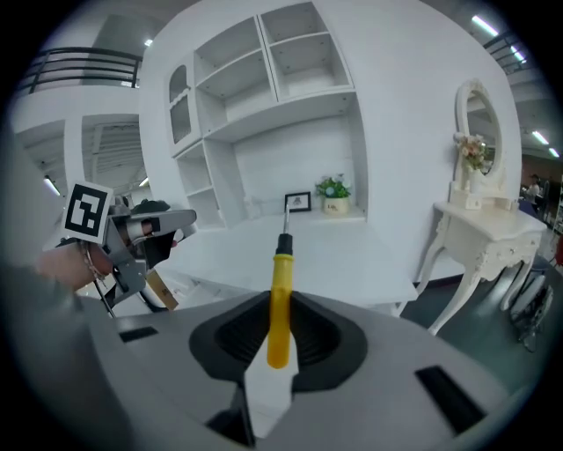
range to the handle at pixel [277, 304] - 10.1 centimeters.
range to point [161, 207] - 84.0 centimeters.
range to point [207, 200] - 84.8 centimeters.
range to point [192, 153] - 62.8 centimeters.
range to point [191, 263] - 42.8 centimeters.
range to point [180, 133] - 52.7 centimeters.
